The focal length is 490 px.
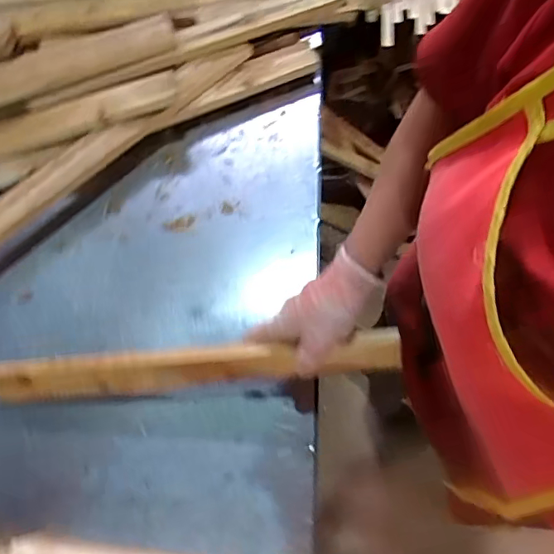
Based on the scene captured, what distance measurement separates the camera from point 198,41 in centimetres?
77.4

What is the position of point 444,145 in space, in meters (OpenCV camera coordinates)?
(0.105, -0.083, 0.311)

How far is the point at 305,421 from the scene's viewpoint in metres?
0.59

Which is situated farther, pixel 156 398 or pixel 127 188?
pixel 127 188

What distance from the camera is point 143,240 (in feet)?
2.30

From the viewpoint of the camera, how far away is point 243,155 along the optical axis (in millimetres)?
759

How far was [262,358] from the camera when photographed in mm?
550

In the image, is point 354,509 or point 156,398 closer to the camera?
point 156,398

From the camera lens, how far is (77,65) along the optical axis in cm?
74.5

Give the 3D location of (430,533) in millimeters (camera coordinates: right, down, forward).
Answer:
(383, 642, 1202)

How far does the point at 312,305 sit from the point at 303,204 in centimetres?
24.5

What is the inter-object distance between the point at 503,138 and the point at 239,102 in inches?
23.06

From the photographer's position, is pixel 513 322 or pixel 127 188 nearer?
pixel 513 322

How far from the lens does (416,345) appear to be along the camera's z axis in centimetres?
82.1

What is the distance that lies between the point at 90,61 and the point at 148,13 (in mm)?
117

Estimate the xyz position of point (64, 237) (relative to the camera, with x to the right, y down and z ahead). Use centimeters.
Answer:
(-29.9, -5.5, 70.1)

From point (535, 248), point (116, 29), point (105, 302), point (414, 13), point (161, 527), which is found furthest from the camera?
point (414, 13)

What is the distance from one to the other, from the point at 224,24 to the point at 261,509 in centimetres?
70.4

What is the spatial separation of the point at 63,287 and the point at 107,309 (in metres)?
0.07

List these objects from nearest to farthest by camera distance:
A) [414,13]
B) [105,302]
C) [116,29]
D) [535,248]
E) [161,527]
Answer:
[535,248]
[161,527]
[105,302]
[116,29]
[414,13]

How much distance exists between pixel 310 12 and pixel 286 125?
182mm

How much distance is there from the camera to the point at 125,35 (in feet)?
2.50

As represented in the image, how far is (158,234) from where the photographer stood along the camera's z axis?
2.315 ft
